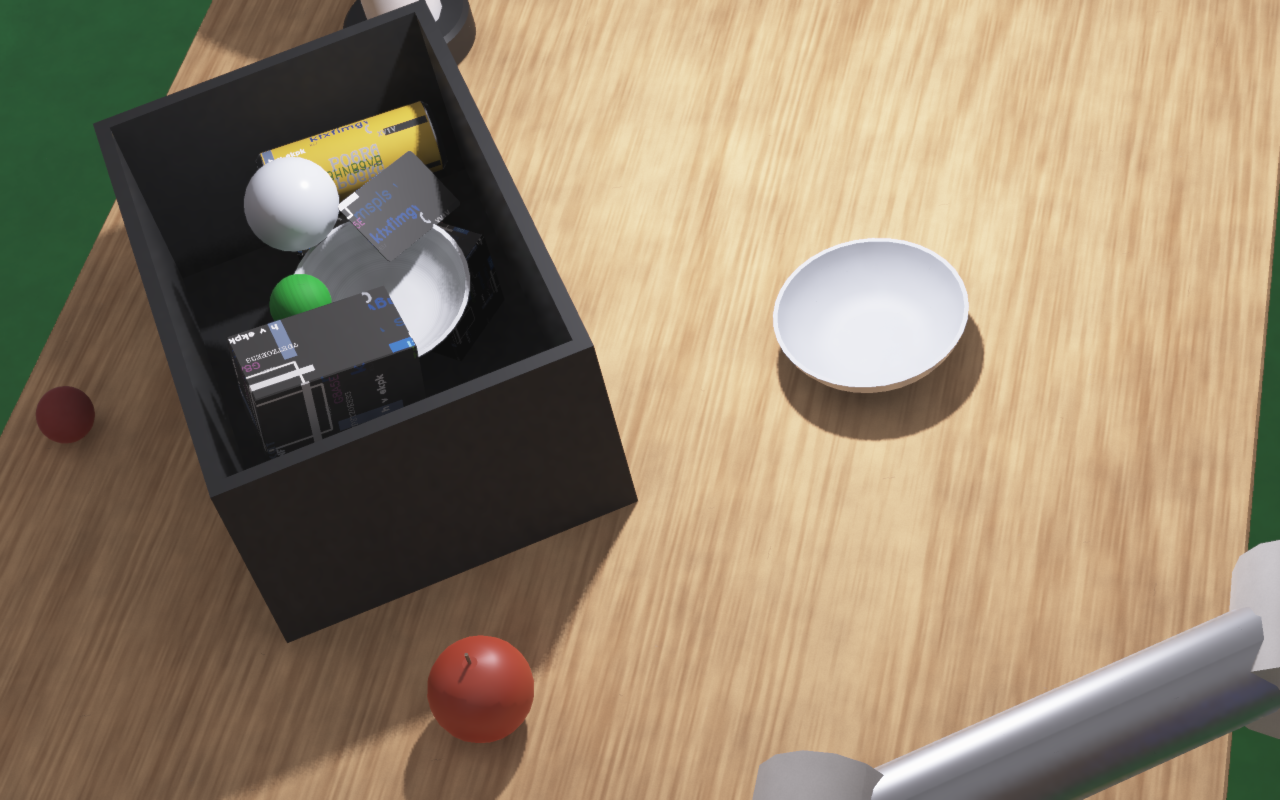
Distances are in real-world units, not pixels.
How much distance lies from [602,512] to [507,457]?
10.6cm

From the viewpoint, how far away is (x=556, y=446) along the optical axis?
5.019 feet

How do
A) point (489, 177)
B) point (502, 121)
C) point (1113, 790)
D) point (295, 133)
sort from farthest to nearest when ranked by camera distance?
point (502, 121), point (295, 133), point (489, 177), point (1113, 790)

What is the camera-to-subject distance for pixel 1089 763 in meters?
1.086

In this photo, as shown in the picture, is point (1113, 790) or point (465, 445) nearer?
point (1113, 790)

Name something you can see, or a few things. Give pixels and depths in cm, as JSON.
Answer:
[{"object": "bowl", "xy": [871, 314], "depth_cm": 166.7}, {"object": "box", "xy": [326, 370], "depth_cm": 149.1}]

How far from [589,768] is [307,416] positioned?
292mm

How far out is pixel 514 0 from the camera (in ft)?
6.413

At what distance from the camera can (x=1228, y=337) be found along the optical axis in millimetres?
1605

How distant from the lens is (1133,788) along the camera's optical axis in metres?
1.404

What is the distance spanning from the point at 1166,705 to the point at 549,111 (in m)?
0.914

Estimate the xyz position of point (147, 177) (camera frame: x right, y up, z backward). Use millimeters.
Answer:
(-369, 167, -1726)

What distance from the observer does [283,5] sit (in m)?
2.002

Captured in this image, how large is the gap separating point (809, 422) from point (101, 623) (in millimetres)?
516

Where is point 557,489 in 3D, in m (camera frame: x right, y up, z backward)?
(-0.056, -0.061, -1.562)

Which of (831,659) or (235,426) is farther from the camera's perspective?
(235,426)

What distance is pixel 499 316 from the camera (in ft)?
5.670

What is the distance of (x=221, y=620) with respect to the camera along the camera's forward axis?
1599 mm
